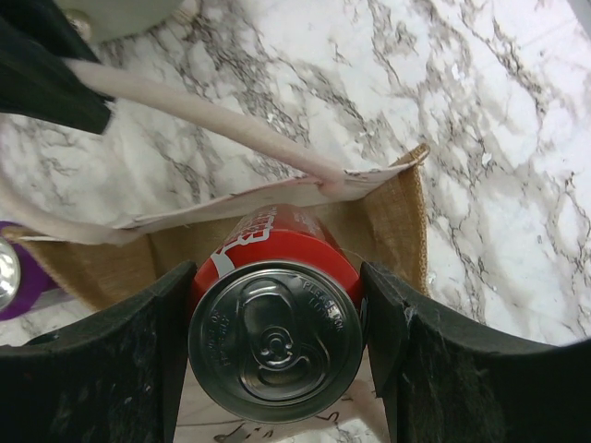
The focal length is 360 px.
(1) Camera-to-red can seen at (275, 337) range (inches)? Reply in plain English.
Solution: About 4.2 inches.
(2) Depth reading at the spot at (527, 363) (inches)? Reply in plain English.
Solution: Looks like 1.8 inches.
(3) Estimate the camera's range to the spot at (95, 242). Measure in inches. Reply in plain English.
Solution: I'd say 6.9 inches.
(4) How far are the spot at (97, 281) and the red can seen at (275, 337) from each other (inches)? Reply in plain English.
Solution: I'd say 5.6 inches.
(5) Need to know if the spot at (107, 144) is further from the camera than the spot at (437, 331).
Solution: Yes.
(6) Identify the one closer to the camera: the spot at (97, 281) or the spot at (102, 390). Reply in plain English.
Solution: The spot at (102, 390) is nearer the lens.
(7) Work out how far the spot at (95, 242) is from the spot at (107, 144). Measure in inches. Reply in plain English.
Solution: The distance is about 7.8 inches.
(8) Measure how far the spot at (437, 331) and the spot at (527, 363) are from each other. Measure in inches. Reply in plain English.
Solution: I'd say 1.3 inches.
